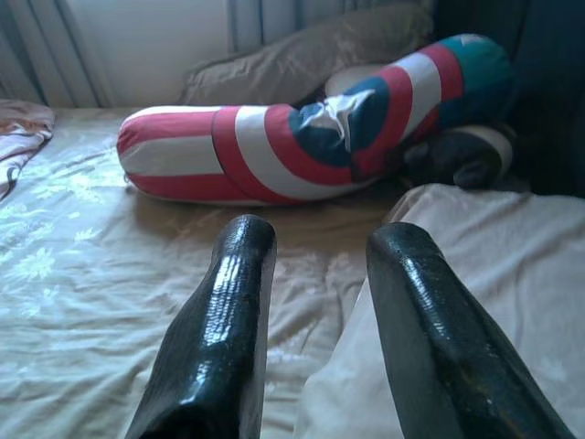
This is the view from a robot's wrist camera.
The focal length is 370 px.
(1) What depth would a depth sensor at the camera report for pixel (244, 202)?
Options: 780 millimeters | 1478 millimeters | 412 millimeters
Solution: 780 millimeters
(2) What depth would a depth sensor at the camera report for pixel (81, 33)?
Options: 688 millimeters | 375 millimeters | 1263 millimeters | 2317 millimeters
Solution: 1263 millimeters
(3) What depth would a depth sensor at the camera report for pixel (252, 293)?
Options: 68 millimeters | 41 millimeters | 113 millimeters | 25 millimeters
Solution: 68 millimeters
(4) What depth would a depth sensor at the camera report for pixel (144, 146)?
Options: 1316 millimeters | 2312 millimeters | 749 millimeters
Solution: 749 millimeters
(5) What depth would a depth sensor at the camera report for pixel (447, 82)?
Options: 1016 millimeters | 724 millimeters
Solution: 724 millimeters
